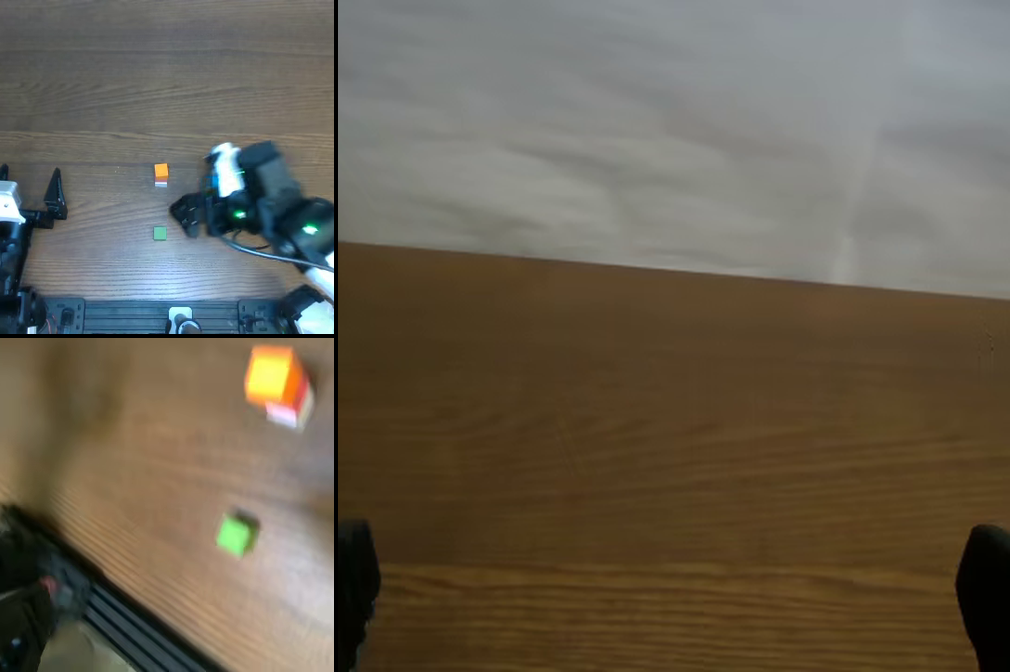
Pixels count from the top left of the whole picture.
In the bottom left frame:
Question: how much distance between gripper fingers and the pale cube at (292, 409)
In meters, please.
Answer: 0.169

